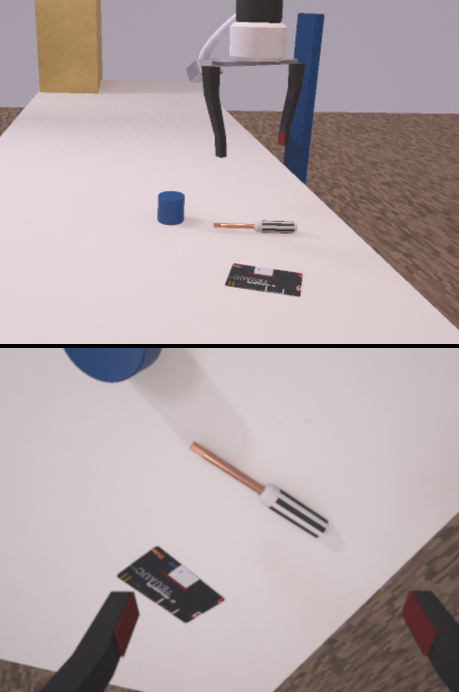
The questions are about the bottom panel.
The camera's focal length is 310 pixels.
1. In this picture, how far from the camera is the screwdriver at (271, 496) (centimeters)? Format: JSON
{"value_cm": 21.2}
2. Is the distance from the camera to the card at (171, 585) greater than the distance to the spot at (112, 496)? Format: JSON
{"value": true}
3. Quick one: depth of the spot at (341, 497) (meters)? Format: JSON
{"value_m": 0.228}
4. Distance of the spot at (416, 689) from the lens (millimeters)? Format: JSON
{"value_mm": 1684}
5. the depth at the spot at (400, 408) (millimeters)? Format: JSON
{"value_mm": 190}
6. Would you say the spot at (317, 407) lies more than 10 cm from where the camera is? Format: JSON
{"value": true}
